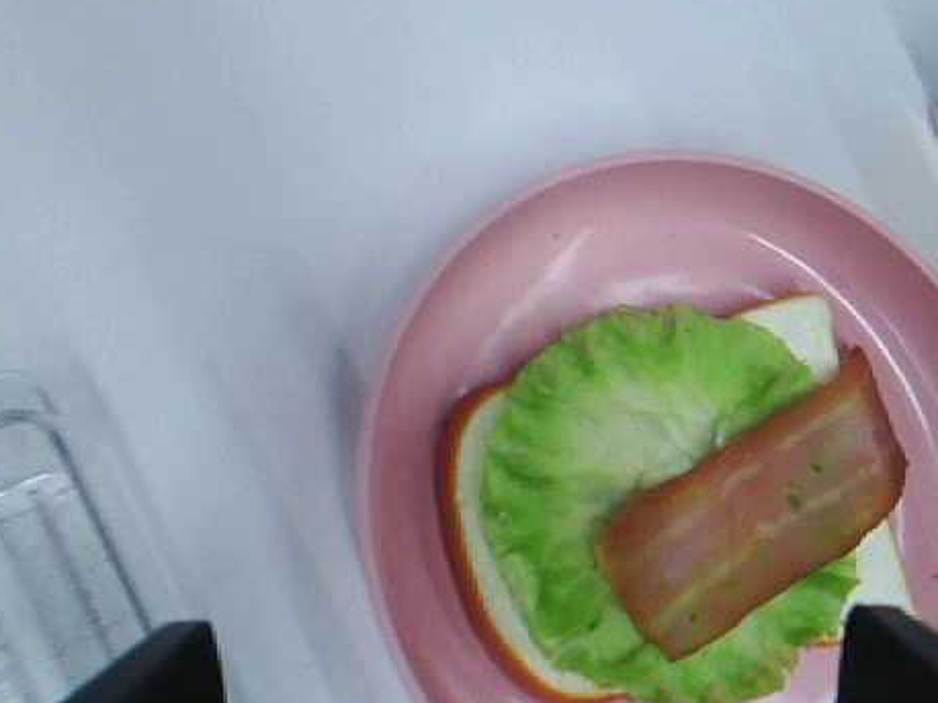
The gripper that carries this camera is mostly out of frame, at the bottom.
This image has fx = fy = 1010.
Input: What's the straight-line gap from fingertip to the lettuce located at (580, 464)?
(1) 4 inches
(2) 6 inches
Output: (2) 6 inches
